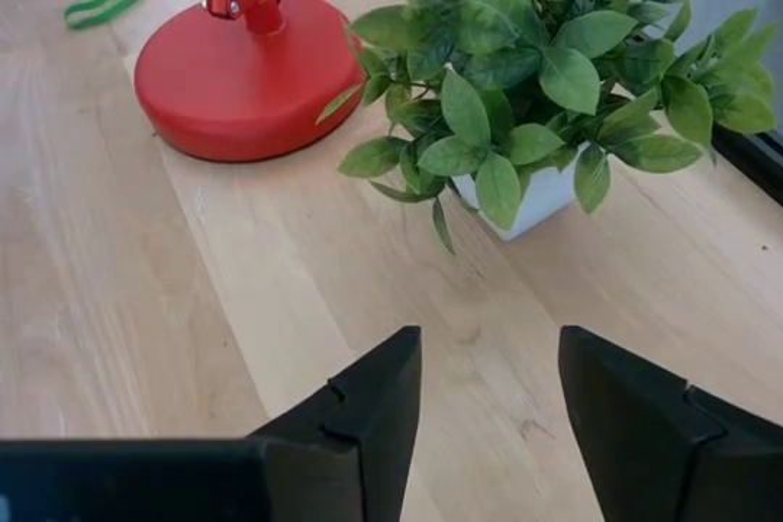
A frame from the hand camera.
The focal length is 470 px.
Question: Compute the distance along the gripper's forward axis from the finger tips to the plant at (496, 73).
A) 6 cm
B) 26 cm
C) 13 cm
Answer: A) 6 cm

Question: Identify whether the end effector should move up or down in the wrist image to point at the plant at (496, 73).
A) up
B) down
Answer: A) up

